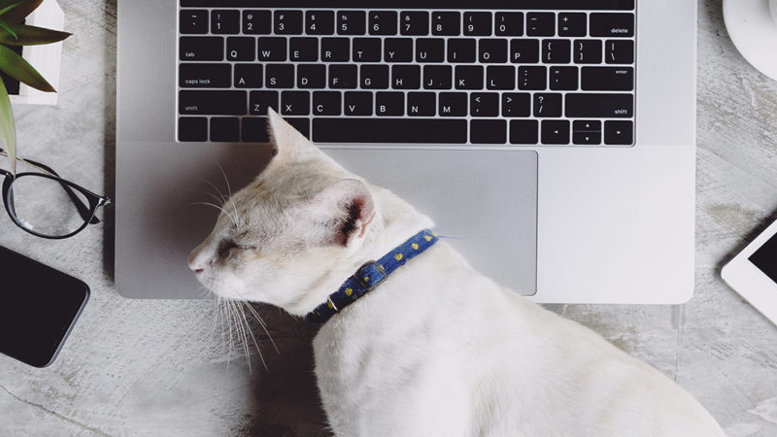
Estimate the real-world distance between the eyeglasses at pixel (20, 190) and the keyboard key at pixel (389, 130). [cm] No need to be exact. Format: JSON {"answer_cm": 24}
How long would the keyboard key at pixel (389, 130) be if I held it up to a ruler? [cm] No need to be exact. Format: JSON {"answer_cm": 9}
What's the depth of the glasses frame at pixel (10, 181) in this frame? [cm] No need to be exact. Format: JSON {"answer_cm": 53}
